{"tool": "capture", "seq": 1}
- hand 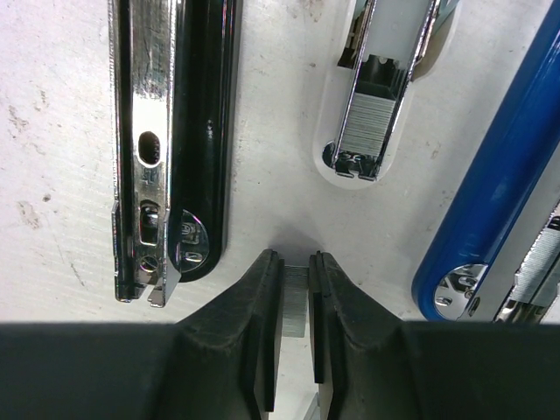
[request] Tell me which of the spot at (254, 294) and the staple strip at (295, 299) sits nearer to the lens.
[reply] spot at (254, 294)
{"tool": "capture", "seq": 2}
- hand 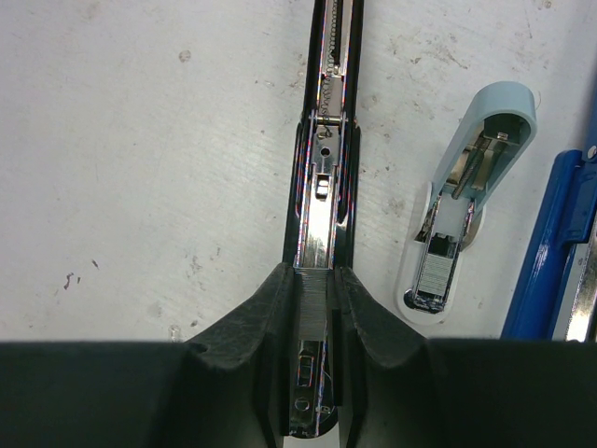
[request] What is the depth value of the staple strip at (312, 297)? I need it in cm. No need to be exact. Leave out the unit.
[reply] 15
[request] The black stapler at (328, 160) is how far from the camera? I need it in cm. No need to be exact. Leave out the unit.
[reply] 18
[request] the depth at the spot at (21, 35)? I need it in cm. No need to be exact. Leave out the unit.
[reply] 22
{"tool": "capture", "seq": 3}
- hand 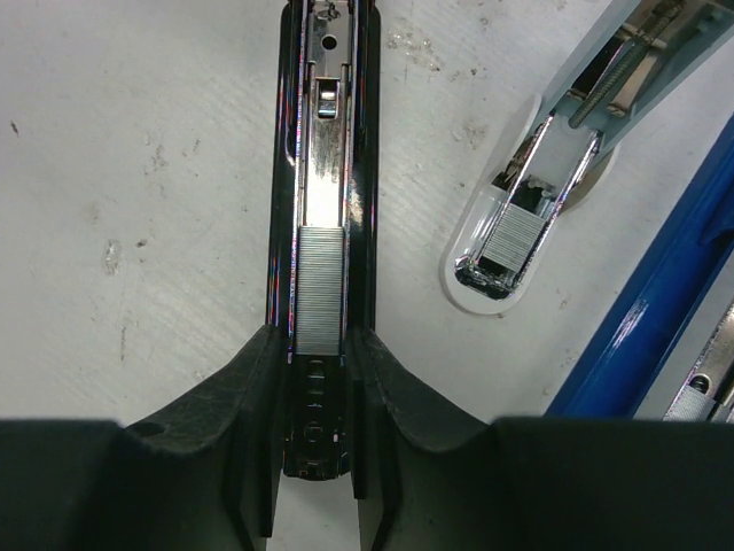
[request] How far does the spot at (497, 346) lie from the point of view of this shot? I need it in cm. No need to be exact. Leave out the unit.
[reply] 17
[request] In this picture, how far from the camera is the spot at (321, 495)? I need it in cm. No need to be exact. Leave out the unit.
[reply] 17
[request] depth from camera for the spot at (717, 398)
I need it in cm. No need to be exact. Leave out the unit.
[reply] 14
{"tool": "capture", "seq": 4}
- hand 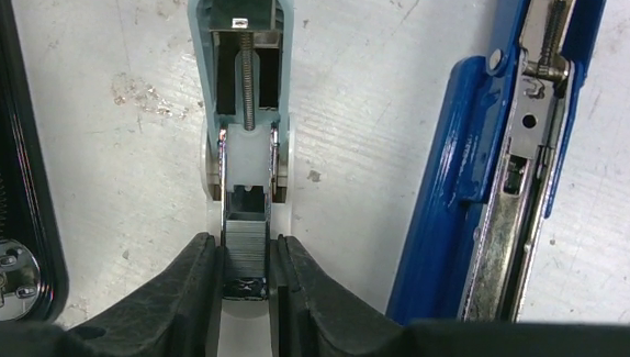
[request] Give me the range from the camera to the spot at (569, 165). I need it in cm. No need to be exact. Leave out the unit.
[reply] 17
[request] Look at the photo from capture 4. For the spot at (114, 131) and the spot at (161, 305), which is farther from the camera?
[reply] spot at (114, 131)
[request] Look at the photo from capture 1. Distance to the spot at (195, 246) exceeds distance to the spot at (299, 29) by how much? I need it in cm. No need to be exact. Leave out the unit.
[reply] 3
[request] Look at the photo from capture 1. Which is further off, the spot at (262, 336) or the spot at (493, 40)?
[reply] spot at (493, 40)
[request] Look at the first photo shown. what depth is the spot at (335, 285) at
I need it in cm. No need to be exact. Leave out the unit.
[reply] 10
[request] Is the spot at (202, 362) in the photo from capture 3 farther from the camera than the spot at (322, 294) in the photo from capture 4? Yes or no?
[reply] yes
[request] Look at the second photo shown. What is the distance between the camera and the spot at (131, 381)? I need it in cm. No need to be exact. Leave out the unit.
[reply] 3
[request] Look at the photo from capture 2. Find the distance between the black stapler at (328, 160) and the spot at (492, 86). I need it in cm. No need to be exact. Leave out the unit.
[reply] 7
